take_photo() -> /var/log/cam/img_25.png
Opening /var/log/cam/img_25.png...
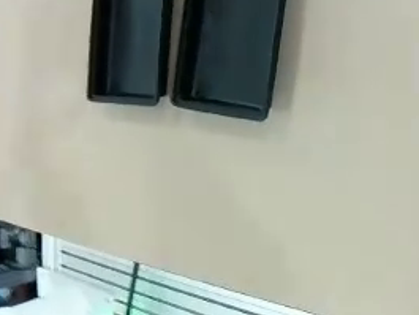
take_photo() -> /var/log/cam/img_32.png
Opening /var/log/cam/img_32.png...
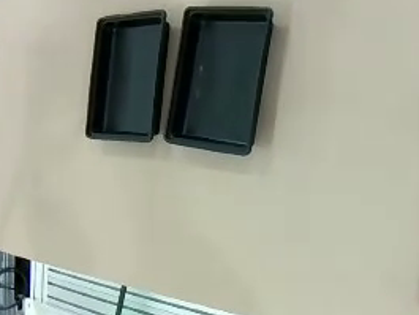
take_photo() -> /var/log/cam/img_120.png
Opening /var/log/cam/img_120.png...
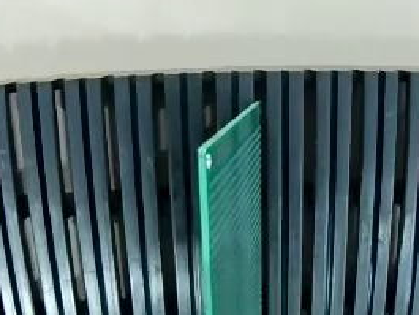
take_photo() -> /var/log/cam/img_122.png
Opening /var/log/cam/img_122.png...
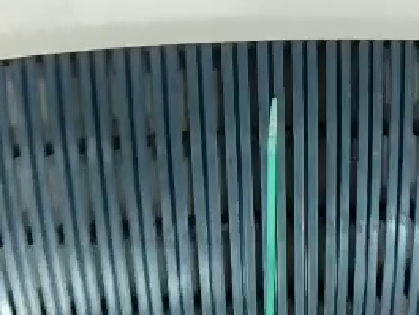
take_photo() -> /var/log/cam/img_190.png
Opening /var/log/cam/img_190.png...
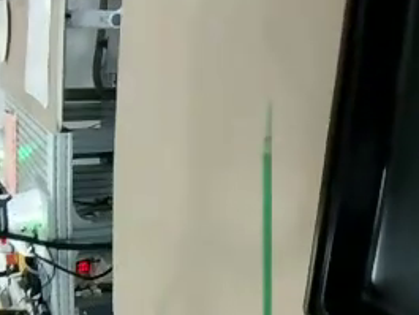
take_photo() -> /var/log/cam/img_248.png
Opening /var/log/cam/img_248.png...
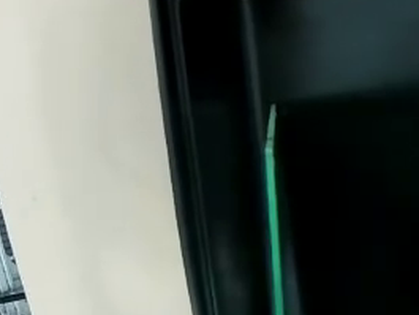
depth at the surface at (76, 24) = 0.295 m.
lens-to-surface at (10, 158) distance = 0.459 m.
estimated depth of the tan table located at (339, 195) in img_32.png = 0.663 m.
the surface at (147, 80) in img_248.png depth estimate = 0.251 m.
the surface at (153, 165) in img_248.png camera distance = 0.264 m.
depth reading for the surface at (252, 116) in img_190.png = 0.366 m.
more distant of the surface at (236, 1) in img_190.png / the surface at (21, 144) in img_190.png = The surface at (21, 144) in img_190.png.
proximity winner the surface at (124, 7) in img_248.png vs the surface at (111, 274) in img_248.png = The surface at (124, 7) in img_248.png.
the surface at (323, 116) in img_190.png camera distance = 0.303 m.
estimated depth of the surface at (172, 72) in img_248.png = 0.180 m.
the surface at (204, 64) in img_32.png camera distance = 0.783 m.
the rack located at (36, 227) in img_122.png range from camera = 0.265 m.
